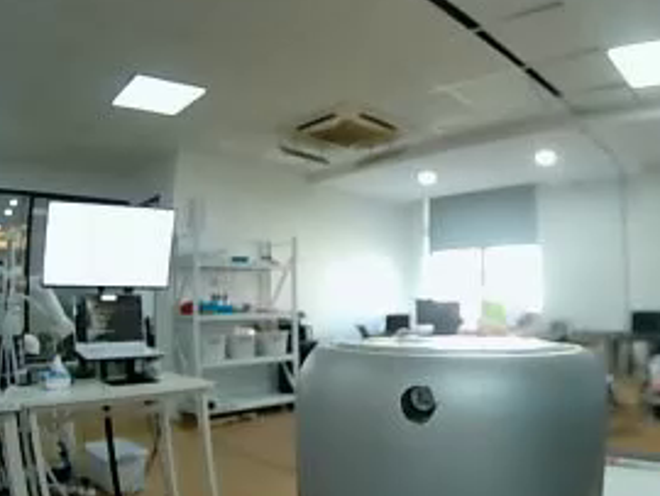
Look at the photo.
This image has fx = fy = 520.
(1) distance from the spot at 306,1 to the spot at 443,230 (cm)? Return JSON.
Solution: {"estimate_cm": 386}
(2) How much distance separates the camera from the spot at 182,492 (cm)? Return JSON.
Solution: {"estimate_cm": 269}
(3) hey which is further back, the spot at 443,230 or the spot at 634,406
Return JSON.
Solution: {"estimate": "spot at 443,230"}
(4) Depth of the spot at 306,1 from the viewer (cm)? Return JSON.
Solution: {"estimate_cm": 260}
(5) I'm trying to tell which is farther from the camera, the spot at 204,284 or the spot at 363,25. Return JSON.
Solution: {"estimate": "spot at 204,284"}
